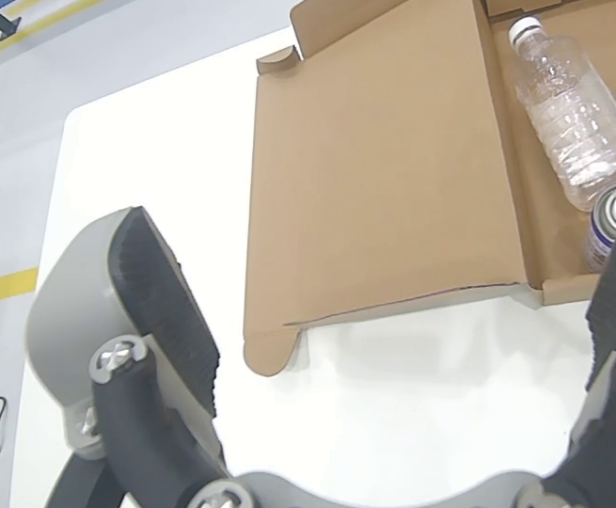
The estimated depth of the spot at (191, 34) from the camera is 198.2 cm.
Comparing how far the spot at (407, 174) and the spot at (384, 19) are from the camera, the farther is the spot at (384, 19).
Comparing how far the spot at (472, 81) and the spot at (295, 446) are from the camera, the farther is the spot at (295, 446).
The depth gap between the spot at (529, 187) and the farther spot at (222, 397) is 8.7 cm.
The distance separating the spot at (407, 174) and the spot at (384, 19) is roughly 18.6 cm.
